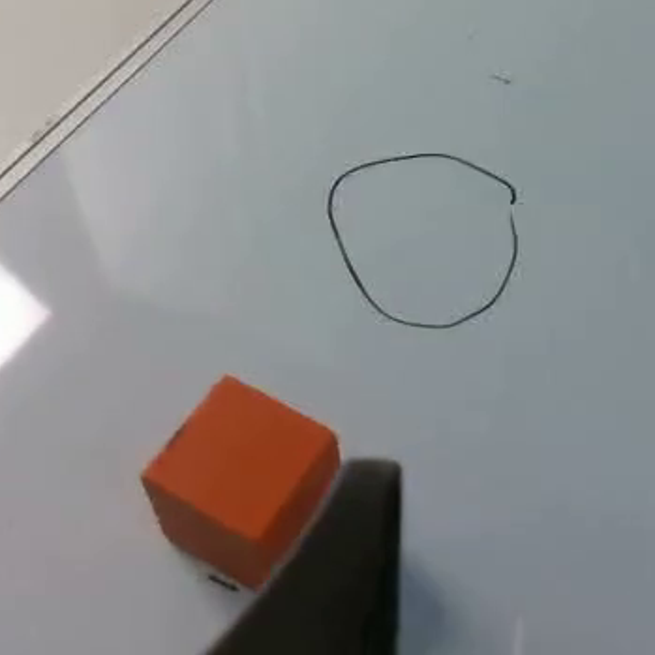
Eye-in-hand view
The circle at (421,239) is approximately 84 mm in width.
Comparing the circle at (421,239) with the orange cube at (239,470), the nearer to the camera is the orange cube.
